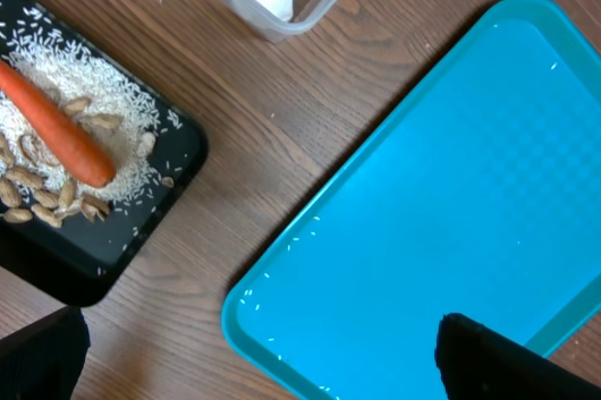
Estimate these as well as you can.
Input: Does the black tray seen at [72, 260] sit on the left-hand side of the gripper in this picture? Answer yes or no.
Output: Yes.
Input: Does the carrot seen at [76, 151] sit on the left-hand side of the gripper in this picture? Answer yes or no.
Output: Yes.
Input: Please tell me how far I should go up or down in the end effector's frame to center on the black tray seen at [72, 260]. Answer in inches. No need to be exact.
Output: The gripper should go 5 inches down.
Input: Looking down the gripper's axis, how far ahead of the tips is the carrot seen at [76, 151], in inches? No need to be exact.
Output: About 8 inches, forward only.
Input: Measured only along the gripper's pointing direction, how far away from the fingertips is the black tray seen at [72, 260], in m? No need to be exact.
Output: Approx. 0.20 meters.
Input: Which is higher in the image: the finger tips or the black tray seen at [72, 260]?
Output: In the image, the black tray seen at [72, 260] appears higher than the finger tips.
